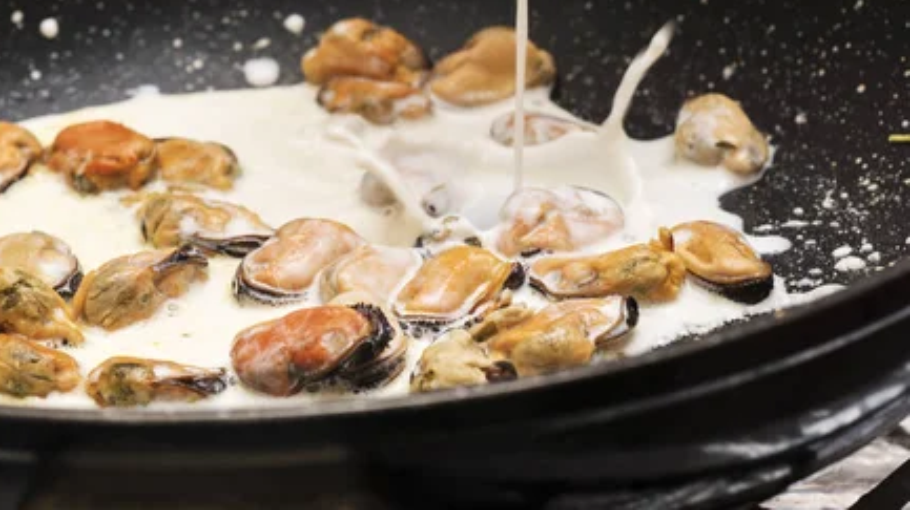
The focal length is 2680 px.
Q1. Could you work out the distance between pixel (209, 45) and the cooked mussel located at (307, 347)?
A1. 20.2cm

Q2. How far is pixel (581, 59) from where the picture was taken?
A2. 75.1cm

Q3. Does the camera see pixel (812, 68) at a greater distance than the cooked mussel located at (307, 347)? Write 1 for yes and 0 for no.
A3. 1

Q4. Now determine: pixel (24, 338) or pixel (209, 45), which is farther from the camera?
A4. pixel (209, 45)

